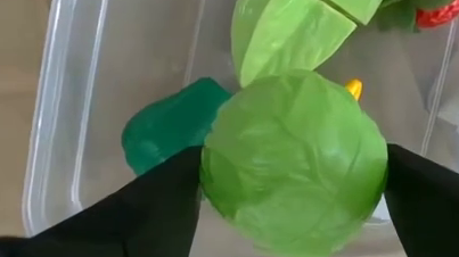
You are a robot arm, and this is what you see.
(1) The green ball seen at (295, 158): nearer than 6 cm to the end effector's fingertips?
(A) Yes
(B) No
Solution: (A) Yes
